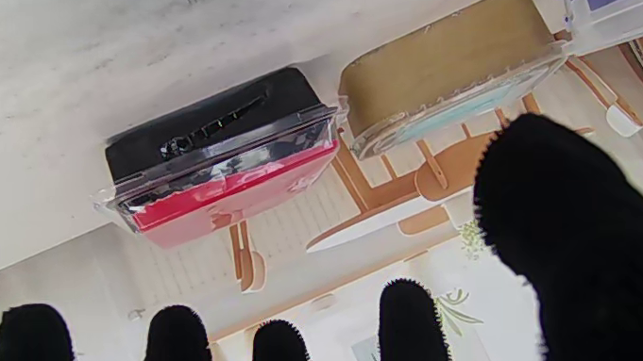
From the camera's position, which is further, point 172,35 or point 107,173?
point 107,173

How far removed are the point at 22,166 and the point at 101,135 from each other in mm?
45

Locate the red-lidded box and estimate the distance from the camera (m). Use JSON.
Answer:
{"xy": [218, 163], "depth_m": 0.305}

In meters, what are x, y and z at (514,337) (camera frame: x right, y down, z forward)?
(0.231, 0.189, 0.599)

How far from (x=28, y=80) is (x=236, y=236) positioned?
15.96 inches

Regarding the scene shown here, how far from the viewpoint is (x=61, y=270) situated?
0.597m

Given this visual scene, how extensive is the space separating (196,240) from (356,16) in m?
0.388

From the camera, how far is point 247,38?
266 mm

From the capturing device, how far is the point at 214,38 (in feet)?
0.820

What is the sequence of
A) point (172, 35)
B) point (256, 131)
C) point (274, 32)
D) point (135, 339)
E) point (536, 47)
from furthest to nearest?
point (135, 339) > point (536, 47) > point (256, 131) > point (274, 32) > point (172, 35)

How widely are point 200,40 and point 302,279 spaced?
1.338ft

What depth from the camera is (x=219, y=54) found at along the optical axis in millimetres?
268

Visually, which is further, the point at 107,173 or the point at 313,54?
the point at 107,173

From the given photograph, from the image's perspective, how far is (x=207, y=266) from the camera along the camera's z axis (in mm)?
606

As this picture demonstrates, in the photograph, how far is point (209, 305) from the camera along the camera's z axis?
0.596 meters

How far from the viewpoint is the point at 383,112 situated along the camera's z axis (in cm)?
37.6

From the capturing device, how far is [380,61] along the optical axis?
375 mm

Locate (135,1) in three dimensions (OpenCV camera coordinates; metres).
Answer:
(-0.067, -0.064, 0.195)
